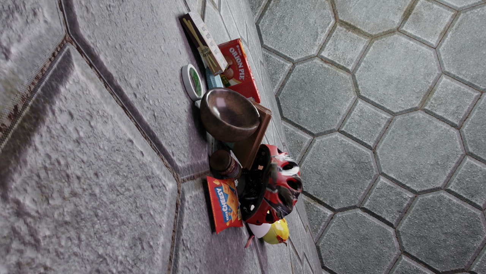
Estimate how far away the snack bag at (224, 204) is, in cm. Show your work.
Edges: (207, 176), (217, 233)
Physical span ≈ 14.2 cm
Apparent span = √((217 − 207)² + (233 − 176)²) = 58 px
Focal length ≈ 350 px
Depth = focal length × physical span / apparent span = 350 × 14.2 / 58 = 85.7 cm
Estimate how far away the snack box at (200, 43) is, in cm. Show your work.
Edges: (187, 13), (221, 72)
Physical span ≈ 20.3 cm
Apparent span = √((221 − 187)² + (72 − 13)²) = 68 px
Depth = focal length × physical span / apparent span = 350 × 20.3 / 68 = 104.5 cm
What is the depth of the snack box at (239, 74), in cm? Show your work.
Edges: (236, 38), (258, 103)
Physical span ≈ 23.9 cm
Apparent span = √((258 − 236)² + (103 − 38)²) = 69 px
Depth = focal length × physical span / apparent span = 350 × 23.9 / 69 = 121.2 cm
